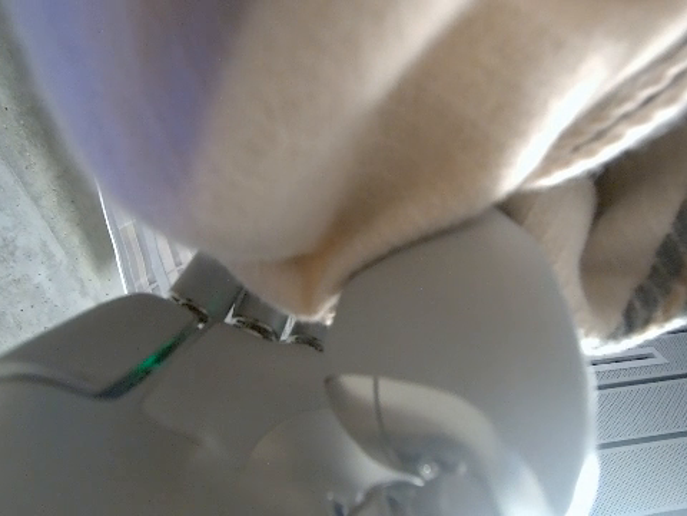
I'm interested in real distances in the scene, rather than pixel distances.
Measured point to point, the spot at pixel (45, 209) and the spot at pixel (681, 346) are 220.4cm apart.
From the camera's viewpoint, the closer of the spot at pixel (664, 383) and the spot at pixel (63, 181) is the spot at pixel (63, 181).
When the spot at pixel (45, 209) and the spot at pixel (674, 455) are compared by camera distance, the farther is the spot at pixel (674, 455).
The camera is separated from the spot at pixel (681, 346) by 136.1cm.
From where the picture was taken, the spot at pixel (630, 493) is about 96.5cm away.
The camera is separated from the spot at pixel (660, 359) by 131.8cm.
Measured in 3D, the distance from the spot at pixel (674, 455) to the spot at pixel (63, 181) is 184.6cm.
